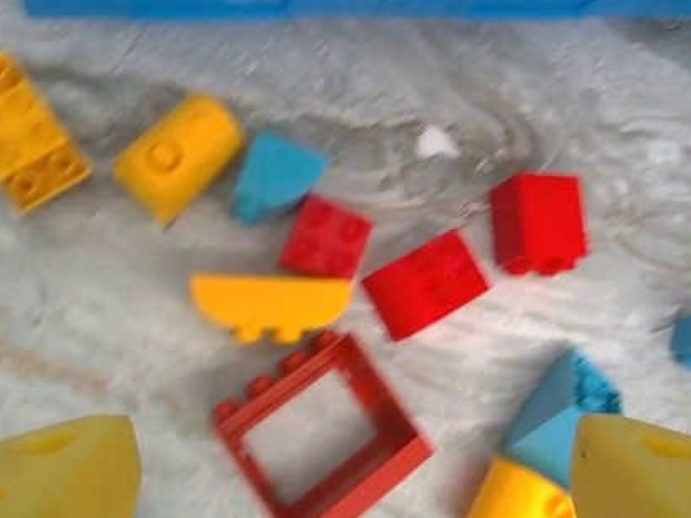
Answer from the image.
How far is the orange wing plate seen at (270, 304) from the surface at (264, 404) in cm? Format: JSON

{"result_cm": 4.1}

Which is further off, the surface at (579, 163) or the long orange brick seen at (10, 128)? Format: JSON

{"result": "surface at (579, 163)"}

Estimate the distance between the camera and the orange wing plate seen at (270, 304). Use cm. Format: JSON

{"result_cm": 25.6}

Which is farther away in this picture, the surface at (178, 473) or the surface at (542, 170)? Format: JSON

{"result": "surface at (542, 170)"}

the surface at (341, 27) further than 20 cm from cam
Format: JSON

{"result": true}

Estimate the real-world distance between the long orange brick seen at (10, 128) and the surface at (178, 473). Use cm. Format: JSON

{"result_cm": 15.2}

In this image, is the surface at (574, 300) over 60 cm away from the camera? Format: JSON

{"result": false}

